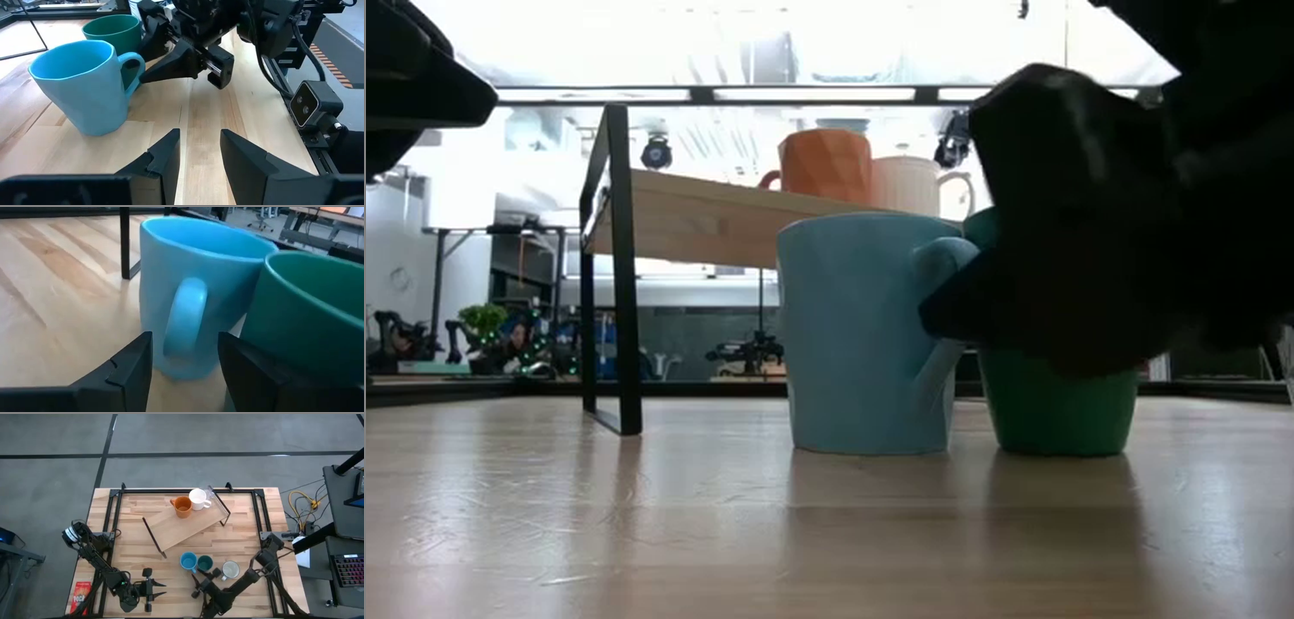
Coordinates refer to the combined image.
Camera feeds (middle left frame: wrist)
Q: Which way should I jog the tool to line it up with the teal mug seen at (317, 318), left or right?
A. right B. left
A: A
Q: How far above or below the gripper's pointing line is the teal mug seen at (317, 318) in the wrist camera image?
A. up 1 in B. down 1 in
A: A
